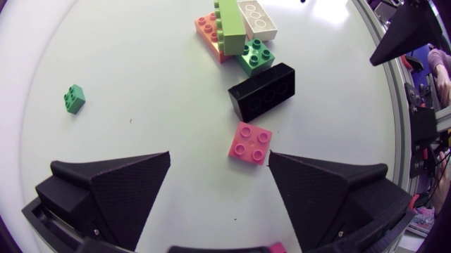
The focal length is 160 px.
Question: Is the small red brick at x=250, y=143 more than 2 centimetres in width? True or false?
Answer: True

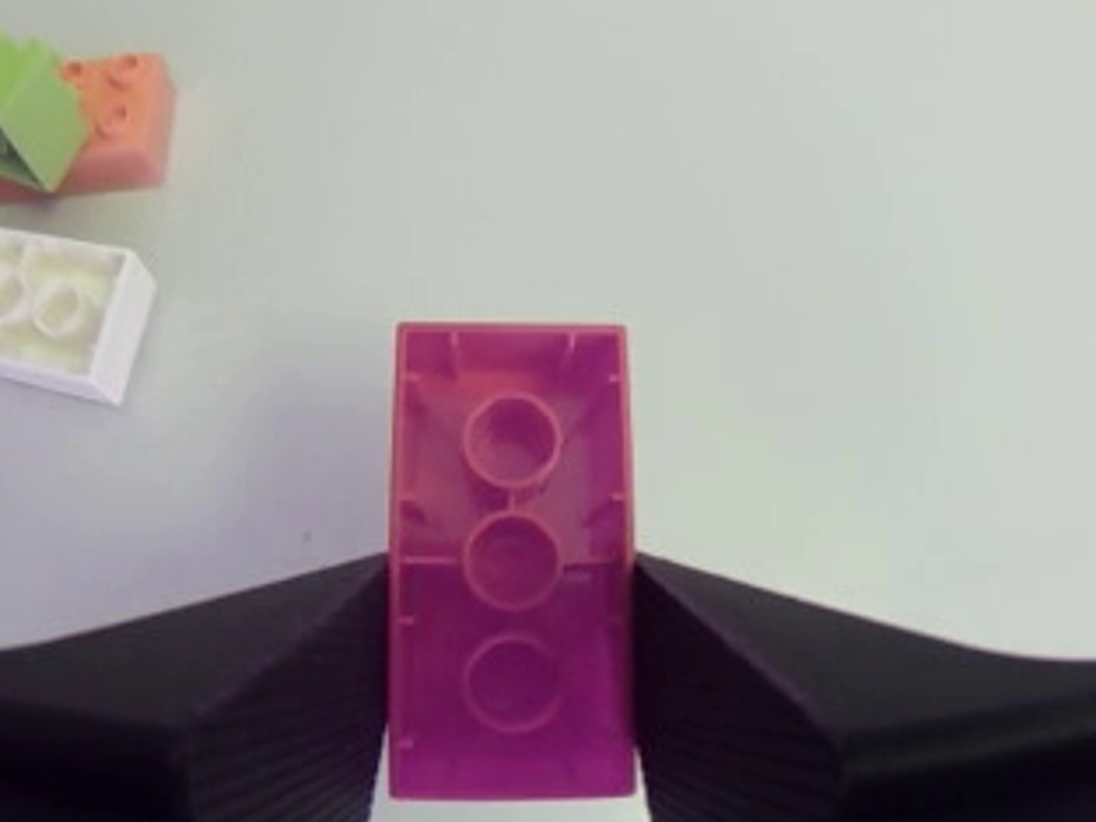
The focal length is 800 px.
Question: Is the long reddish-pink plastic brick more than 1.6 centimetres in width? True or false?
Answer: True

